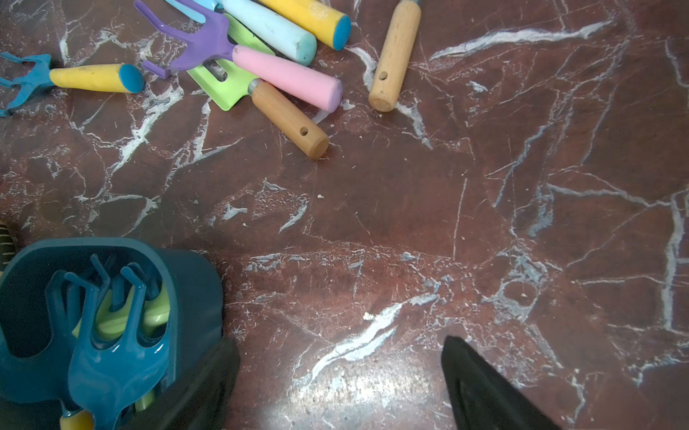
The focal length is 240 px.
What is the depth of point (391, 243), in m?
0.198
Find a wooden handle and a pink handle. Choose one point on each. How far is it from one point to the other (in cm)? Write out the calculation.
Wooden handle: at (395, 54), depth ≈ 19.0 cm
Pink handle: at (298, 79), depth ≈ 20.3 cm
Offset in the image plane ≈ 8.0 cm
Depth offset = 20.3 - 19.0 = 1.3 cm
Distance = √(offset in the image plane² + depth offset²) = √(8.0² + 1.3²) = 8.1 cm
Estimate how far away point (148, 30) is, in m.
0.272
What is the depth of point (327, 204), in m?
0.211
